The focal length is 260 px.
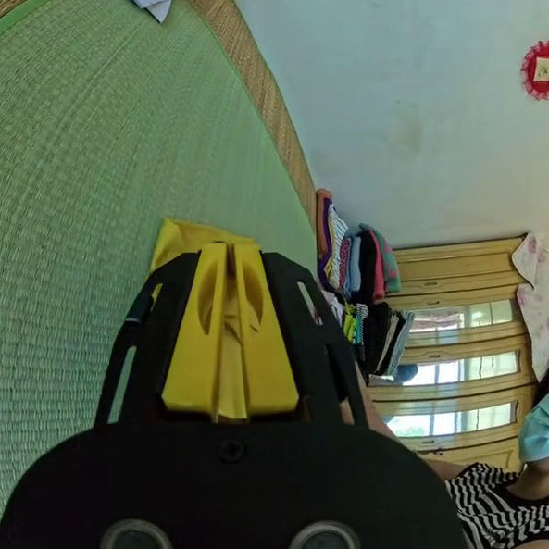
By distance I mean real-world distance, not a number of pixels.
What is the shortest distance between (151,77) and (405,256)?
9.621 ft

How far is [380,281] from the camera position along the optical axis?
223.1 cm

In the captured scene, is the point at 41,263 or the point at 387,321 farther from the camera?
the point at 387,321

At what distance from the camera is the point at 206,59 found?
48.1 centimetres

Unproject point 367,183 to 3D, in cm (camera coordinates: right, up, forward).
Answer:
(69.3, 64.3, 177.9)

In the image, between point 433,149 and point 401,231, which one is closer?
point 433,149

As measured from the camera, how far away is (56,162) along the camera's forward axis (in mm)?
193

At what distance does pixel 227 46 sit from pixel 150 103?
1.590 ft

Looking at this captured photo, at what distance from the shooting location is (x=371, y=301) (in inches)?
87.35

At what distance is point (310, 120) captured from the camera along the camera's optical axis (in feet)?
4.13

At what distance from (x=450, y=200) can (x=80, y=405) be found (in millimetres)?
2477

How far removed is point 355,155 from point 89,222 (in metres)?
1.61

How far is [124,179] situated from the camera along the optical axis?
0.949 feet

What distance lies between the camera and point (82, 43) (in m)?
0.19

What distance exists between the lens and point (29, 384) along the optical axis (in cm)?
16.3

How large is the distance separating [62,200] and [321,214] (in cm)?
172.3

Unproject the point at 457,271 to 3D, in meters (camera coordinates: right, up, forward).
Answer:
(1.997, -0.006, 2.469)

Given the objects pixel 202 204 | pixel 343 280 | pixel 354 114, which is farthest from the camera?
pixel 343 280

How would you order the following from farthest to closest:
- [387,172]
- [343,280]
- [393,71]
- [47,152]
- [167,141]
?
[343,280] → [387,172] → [393,71] → [167,141] → [47,152]

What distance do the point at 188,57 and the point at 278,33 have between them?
2.149 feet

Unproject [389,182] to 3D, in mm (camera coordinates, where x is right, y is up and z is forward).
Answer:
(857, 644, 1746)

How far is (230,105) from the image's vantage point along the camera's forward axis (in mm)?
592

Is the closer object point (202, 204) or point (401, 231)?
point (202, 204)
